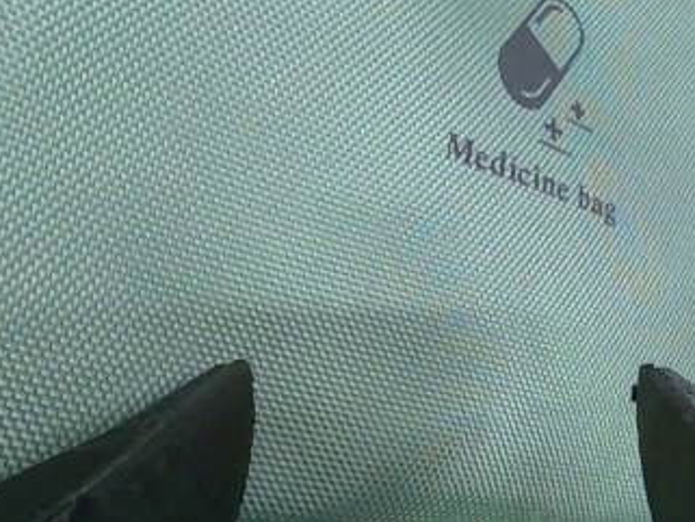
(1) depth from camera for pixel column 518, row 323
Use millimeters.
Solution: 183
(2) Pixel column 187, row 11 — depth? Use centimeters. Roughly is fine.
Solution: 16
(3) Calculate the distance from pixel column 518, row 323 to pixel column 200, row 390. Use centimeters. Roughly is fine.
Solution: 8
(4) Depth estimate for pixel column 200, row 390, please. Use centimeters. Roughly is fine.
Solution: 13
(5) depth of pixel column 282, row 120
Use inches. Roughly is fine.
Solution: 6
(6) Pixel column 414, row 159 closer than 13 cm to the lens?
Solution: no
